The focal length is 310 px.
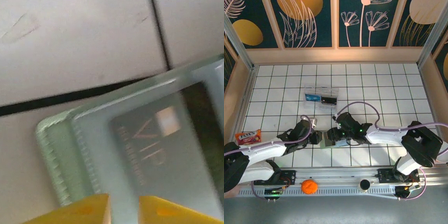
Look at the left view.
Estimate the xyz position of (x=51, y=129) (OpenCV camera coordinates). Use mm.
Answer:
(-23, 6, 119)

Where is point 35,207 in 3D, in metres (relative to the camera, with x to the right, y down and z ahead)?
(-0.028, 0.035, 0.114)

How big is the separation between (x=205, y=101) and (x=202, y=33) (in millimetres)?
41

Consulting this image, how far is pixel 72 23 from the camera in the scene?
0.13 meters

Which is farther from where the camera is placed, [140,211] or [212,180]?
[212,180]

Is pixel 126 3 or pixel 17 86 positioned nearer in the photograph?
pixel 17 86

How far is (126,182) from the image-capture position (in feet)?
0.40

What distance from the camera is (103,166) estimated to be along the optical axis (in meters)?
0.12

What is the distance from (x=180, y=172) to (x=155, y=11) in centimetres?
7.6

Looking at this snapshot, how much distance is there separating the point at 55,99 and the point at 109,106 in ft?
0.07

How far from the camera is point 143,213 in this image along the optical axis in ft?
0.26

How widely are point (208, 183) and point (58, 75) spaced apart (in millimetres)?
81

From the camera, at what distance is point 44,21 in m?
0.12

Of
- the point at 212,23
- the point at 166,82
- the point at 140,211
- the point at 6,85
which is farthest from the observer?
the point at 212,23

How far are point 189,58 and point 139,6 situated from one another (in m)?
0.04

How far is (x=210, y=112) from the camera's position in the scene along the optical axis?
5.61 inches

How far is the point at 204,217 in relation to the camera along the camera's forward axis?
0.251ft

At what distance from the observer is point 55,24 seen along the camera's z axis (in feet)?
0.40

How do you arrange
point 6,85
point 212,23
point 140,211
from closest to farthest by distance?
point 140,211 → point 6,85 → point 212,23

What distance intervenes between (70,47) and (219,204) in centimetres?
9.6

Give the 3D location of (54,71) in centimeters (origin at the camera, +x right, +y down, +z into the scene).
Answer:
(-2.2, -1.6, 12.1)

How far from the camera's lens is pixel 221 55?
15.9cm

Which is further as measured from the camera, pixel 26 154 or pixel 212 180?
pixel 212 180
